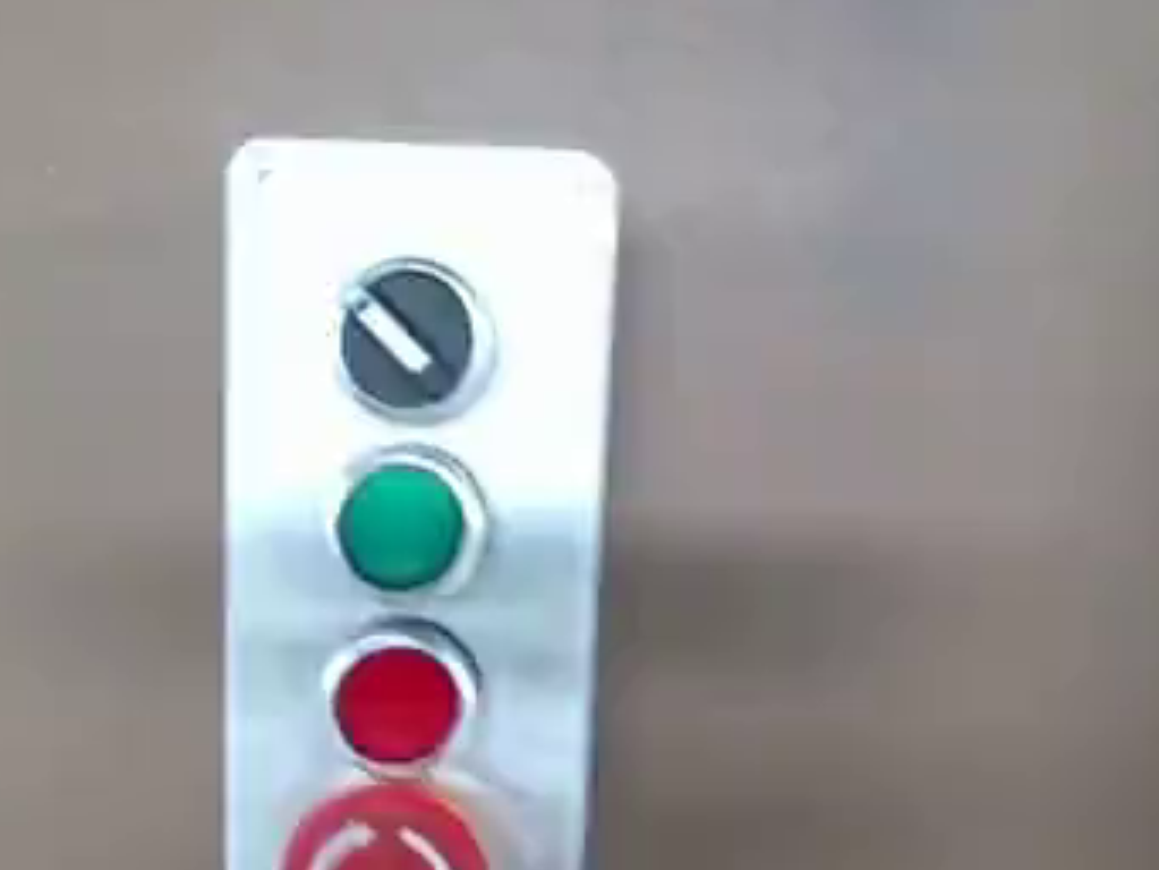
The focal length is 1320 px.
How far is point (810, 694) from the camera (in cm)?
32.1
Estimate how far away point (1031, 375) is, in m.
0.30
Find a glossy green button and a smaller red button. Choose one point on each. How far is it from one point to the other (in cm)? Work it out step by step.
Glossy green button: pixel (402, 521), depth: about 23.7 cm
Smaller red button: pixel (395, 691), depth: about 24.4 cm
Gap in the image plane: about 3.1 cm
Depth gap = 24.4 - 23.7 = 0.7 cm
Distance = sqrt(gap in the image plane^2 + depth gap^2) = sqrt(3.1^2 + 0.7^2) = 3.2 cm
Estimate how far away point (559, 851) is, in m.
0.26
